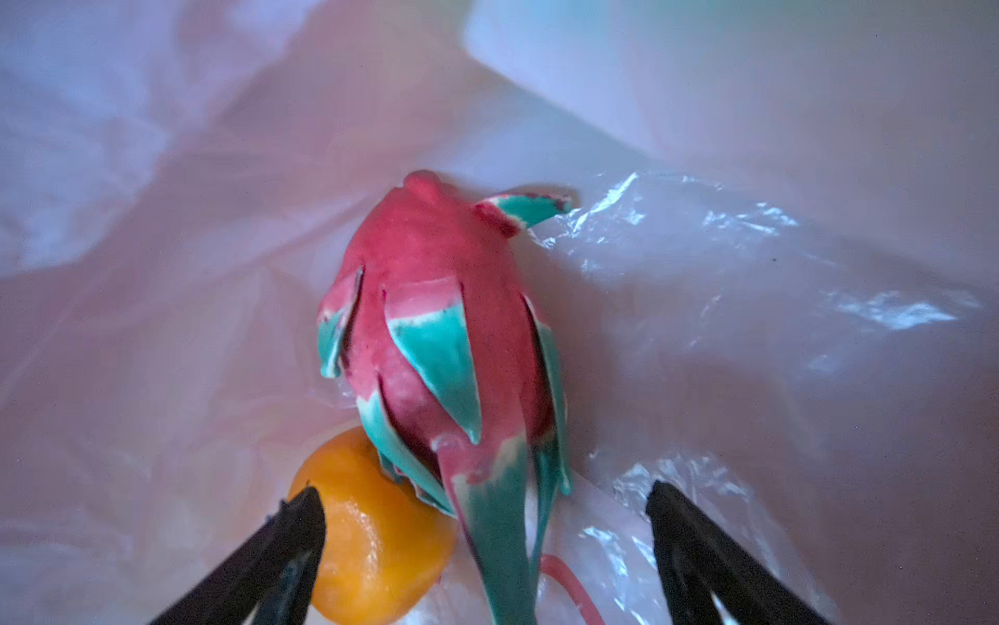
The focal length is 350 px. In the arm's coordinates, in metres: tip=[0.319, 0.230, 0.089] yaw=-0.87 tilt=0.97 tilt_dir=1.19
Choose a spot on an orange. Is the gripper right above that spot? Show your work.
Orange: pixel (390, 539)
Where the gripper would land: (513, 495)
Offset right in the image ≈ -0.050 m
Offset up in the image ≈ -0.016 m
Image right, in the arm's axes = (cos(yaw), sin(yaw)) = (cos(-0.87), sin(-0.87)) = (0.645, -0.764)
Image up, in the arm's axes = (-sin(yaw), cos(yaw)) = (0.764, 0.645)
Move = offset right × image right + offset up × image up = -0.050 × (0.645, -0.764) + (-0.016) × (0.764, 0.645) = (-0.044, 0.028) m
Goal = tip + move = (0.319, 0.230) + (-0.044, 0.028) = (0.275, 0.258) m
Distance to move = √((-0.044)² + 0.028²) = 0.052 m
Lined up (within 0.02 m)? 0.052 ≥ 0.02, so no
